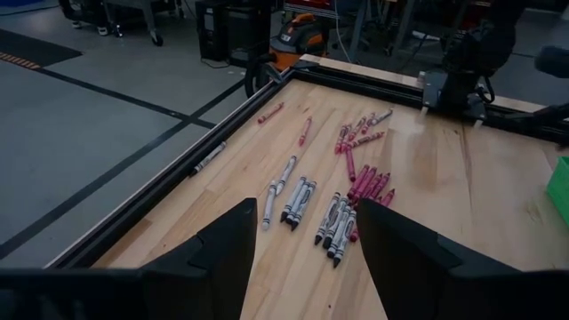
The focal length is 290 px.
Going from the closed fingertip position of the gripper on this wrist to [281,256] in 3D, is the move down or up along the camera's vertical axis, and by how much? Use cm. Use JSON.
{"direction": "down", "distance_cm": 8.7}

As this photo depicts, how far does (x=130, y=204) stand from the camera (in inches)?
13.54

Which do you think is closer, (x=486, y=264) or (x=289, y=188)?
(x=486, y=264)

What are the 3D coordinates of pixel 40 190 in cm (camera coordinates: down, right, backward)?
(14.4, -127.4, -147.6)

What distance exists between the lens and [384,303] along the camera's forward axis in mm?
86

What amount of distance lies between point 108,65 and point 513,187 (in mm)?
3253

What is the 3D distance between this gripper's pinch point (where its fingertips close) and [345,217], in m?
0.268

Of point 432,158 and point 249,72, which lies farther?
point 249,72

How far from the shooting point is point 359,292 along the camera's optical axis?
298 mm

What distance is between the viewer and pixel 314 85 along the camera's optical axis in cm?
68.5

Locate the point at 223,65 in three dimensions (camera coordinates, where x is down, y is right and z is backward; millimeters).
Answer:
(-994, -640, -2931)

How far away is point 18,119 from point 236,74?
1684mm

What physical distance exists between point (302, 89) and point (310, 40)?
65.00 inches

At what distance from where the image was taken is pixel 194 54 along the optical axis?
3.122m

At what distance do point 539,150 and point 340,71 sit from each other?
0.438 m

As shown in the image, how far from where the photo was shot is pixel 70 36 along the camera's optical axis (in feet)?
10.897

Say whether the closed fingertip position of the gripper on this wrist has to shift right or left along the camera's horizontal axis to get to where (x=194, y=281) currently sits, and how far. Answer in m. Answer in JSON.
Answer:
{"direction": "left", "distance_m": 0.026}

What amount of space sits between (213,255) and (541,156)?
65.9 centimetres

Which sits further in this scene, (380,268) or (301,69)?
(301,69)

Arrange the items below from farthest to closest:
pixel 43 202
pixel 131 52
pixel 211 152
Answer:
1. pixel 131 52
2. pixel 43 202
3. pixel 211 152

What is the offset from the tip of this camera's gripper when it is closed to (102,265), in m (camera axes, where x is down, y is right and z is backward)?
(0.089, -0.204, -0.191)

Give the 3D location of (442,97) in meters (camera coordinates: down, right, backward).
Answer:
(-0.137, 0.325, -0.597)

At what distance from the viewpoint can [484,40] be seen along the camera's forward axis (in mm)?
496

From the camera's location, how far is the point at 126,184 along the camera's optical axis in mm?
1546

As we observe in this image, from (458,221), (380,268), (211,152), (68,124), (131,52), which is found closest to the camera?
(380,268)

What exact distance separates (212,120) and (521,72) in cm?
328.2

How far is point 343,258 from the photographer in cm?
32.9
